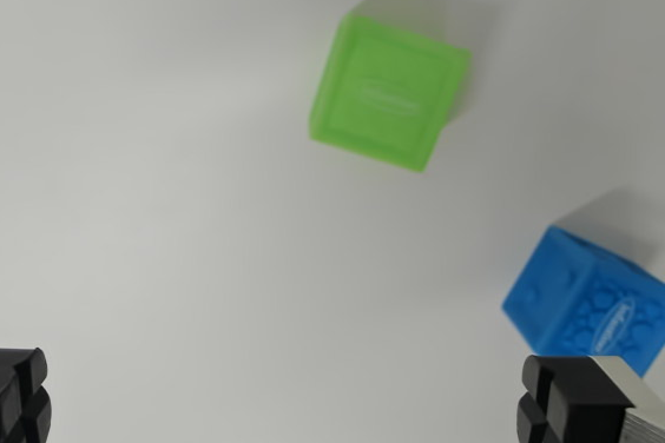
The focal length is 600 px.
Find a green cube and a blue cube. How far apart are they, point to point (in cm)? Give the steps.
Green cube: at (390, 81), depth: about 25.6 cm
Blue cube: at (579, 299), depth: about 28.1 cm
Difference across the image: about 13.4 cm
Depth difference = 28.1 - 25.6 = 2.5 cm
Total distance = sqrt(difference across the image^2 + depth difference^2) = sqrt(13.4^2 + 2.5^2) = 13.6 cm
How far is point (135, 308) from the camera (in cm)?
34.0
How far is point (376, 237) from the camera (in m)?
0.33
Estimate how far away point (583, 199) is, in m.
0.32
